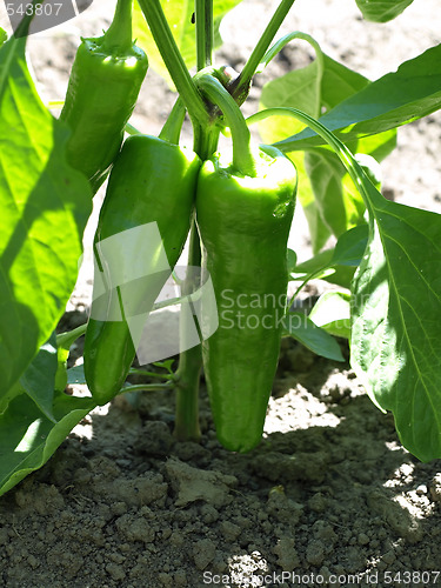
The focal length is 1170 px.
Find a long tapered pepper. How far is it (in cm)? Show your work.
Position in the image: (246, 276)
Opposite edges: (218, 86), (242, 449)
Apparent span = sqrt((242 - 218)^2 + (449 - 86)^2) = 364 px
Real span: about 16.1 cm
Depth = focal length * real span / apparent span = 1170 * 16.1 / 364 = 51.8 cm
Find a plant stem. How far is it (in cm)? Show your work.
Position in the image: (189, 361)
Opposite edges: (187, 439), (194, 222)
Apparent span = sqrt((194 - 187)^2 + (439 - 222)^2) = 217 px
Real span: about 11.1 cm
Depth = focal length * real span / apparent span = 1170 * 11.1 / 217 = 59.8 cm
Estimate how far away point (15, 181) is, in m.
0.432
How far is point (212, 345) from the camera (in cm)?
53.8
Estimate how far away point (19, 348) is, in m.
0.436
